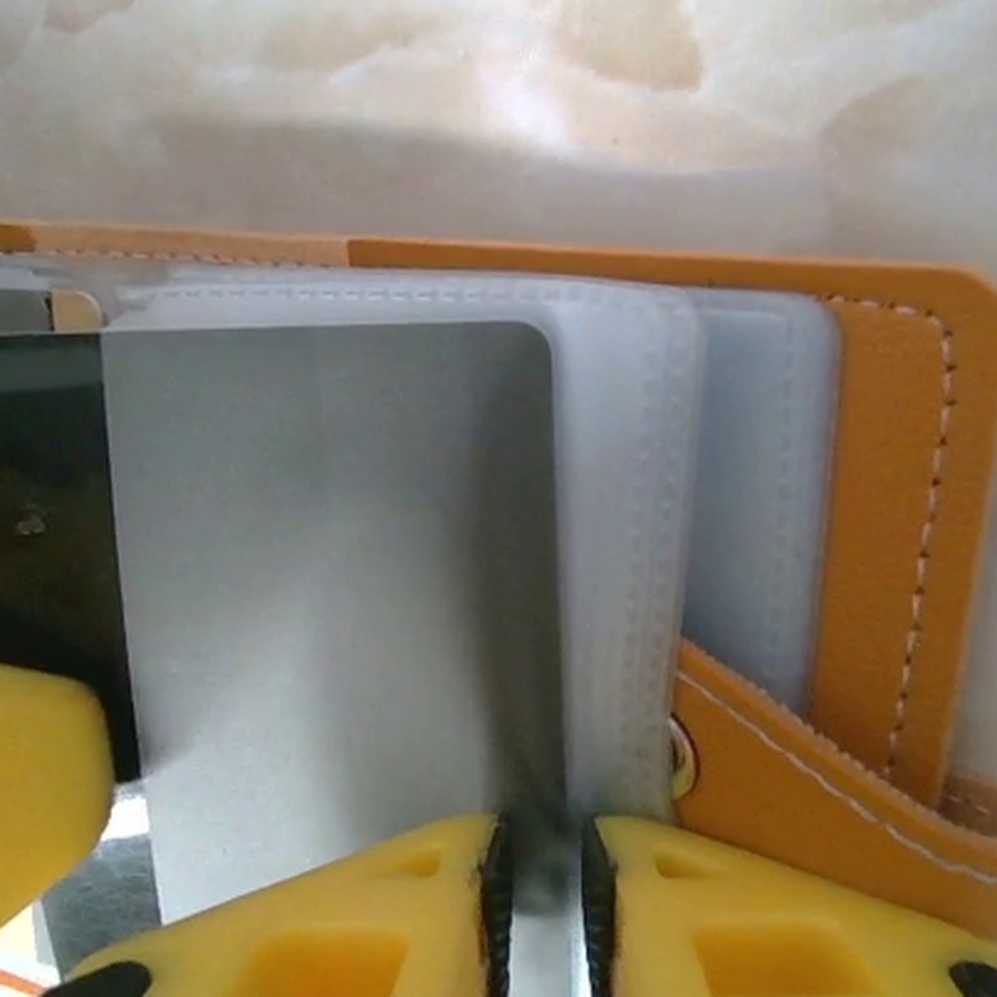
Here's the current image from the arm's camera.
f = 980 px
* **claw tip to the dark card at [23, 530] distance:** 5.9 cm
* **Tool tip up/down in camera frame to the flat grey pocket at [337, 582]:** up
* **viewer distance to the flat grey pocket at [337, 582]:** 8.8 cm
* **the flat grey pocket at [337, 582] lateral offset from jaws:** left 1.9 cm
